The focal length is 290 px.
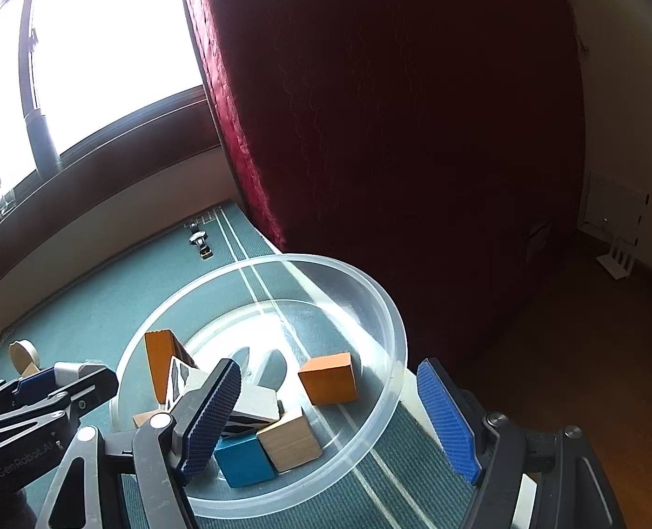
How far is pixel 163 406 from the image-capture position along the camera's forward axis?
18.3 centimetres

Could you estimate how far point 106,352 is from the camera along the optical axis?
25.3 cm

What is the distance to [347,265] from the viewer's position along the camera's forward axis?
0.780 feet

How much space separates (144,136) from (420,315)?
69.7 cm

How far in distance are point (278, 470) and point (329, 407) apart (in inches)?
2.09

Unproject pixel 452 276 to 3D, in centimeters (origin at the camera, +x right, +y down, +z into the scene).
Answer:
(27.6, 2.4, 58.7)

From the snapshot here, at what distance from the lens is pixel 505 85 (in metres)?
0.47

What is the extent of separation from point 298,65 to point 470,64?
35.6 cm

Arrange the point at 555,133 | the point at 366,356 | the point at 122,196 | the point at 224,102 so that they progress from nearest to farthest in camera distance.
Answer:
the point at 366,356, the point at 224,102, the point at 122,196, the point at 555,133

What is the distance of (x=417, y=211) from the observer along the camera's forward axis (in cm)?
47.5

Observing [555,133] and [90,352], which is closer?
[90,352]

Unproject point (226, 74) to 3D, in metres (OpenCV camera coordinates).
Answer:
(-0.128, -0.248, 0.296)

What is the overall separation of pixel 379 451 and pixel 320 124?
37.1 centimetres

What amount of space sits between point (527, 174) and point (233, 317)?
0.79 metres

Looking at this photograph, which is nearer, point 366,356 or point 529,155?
point 366,356

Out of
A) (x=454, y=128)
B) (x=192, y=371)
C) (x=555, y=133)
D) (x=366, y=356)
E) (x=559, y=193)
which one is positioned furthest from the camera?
(x=559, y=193)

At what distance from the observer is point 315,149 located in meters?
0.37

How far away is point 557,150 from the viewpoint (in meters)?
0.69

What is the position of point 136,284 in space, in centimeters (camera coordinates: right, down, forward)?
(-29.2, 2.6, 37.2)

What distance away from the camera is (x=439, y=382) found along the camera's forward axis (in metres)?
0.09

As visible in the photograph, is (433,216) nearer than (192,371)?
No

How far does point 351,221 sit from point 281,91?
216 mm

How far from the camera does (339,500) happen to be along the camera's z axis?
11.6 centimetres
